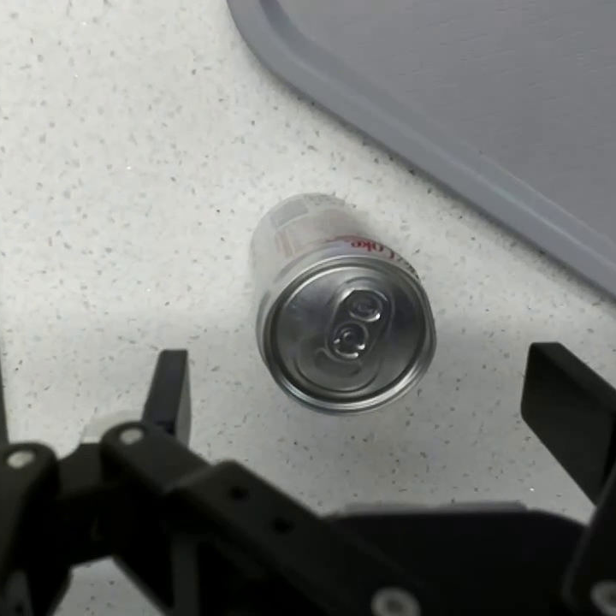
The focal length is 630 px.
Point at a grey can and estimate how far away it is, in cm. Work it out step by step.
Position in the image: (346, 330)
Edges: (256, 308), (427, 298)
Span in the image = sqrt((427 - 256)**2 + (308 - 298)**2) = 171 px
Actual span ~ 5.4 cm
Depth = focal length * actual span / span in the image = 630 * 5.4 / 171 = 19.9 cm
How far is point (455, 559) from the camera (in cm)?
8.8
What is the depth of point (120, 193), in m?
0.281
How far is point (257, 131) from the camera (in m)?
0.274
